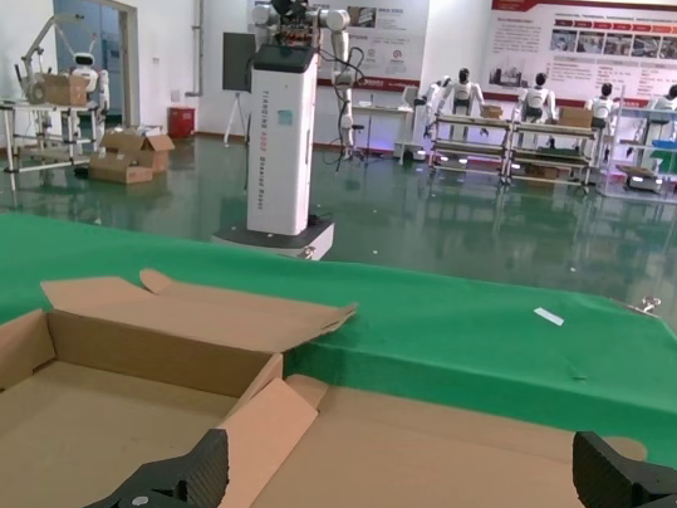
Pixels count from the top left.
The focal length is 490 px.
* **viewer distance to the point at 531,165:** 579 cm
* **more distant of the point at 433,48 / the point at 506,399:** The point at 433,48
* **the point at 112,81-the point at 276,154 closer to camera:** The point at 276,154
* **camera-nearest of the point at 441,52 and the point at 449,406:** The point at 449,406
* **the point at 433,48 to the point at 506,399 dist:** 634 cm
